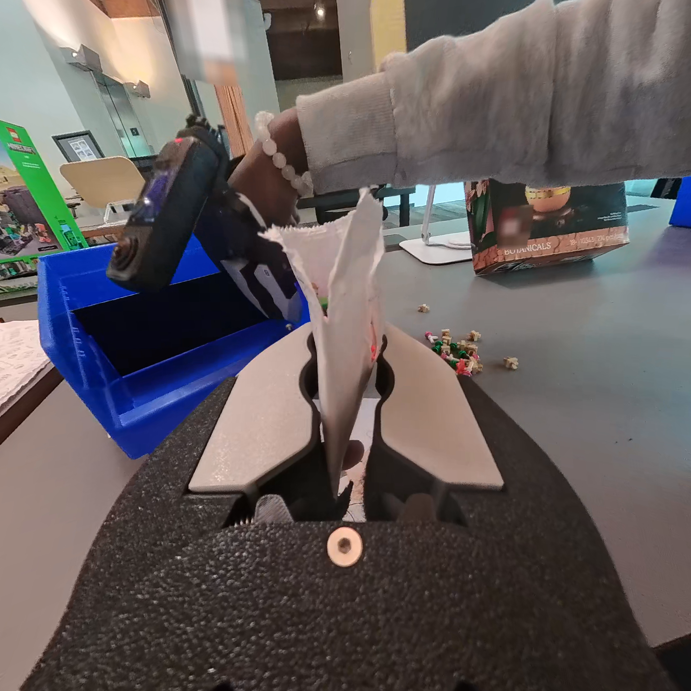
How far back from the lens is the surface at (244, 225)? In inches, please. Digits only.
9.0

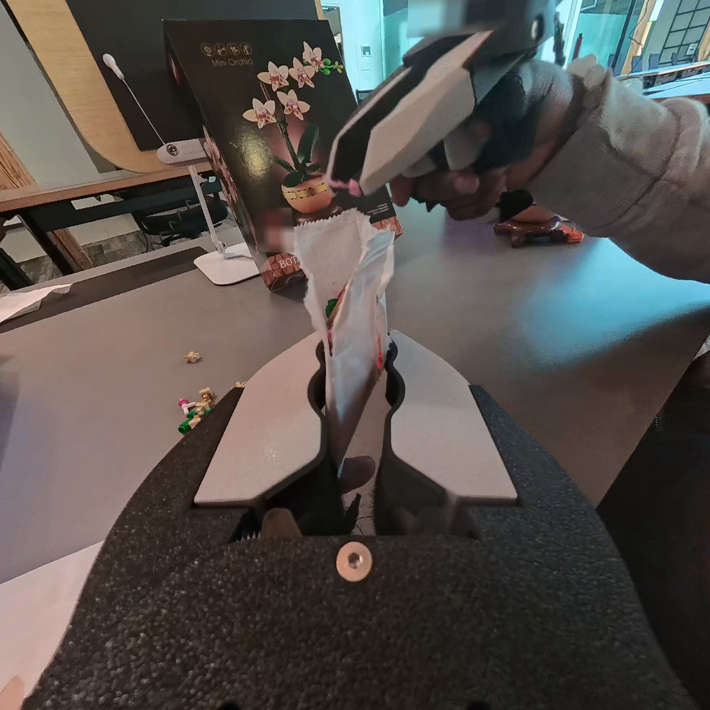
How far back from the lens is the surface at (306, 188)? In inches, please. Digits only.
13.8

